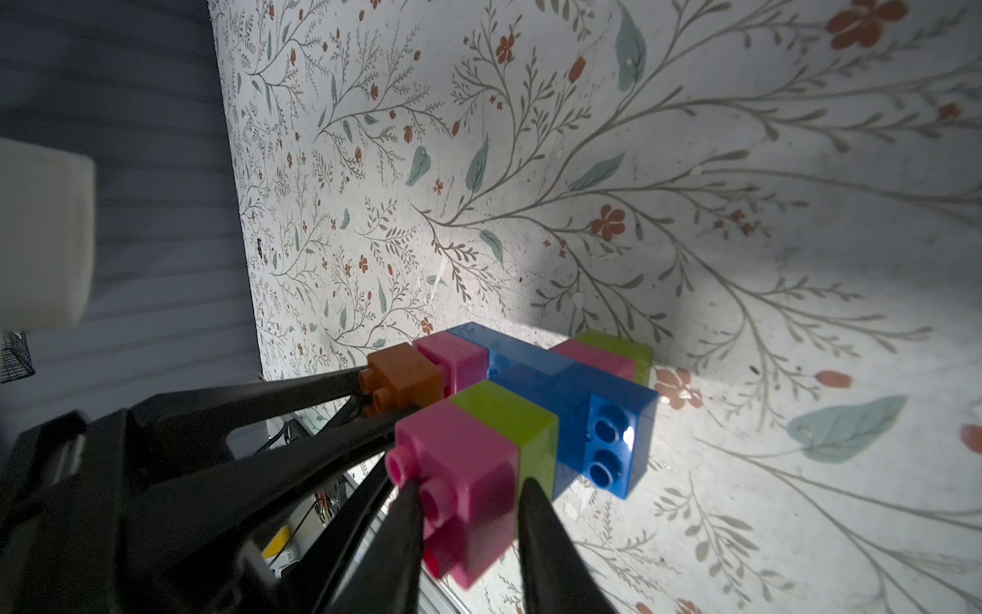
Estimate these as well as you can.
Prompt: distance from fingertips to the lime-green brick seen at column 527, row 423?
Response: 0.9 in

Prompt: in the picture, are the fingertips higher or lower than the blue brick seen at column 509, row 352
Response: lower

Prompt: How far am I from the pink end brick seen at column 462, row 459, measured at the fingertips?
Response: 0.6 in

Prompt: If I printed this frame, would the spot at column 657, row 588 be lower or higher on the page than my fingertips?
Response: lower

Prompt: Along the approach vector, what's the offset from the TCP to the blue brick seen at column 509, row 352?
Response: 2.3 in

